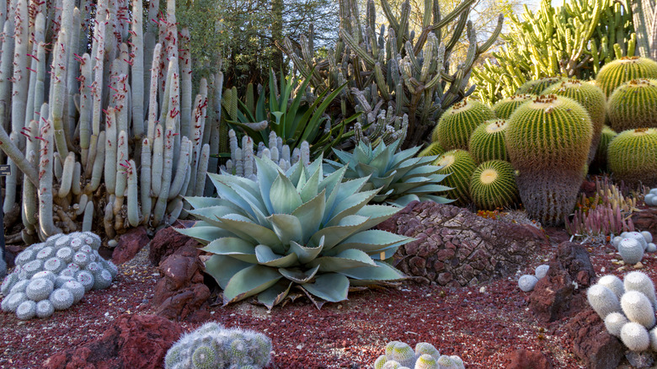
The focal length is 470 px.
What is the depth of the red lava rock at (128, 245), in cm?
364.1
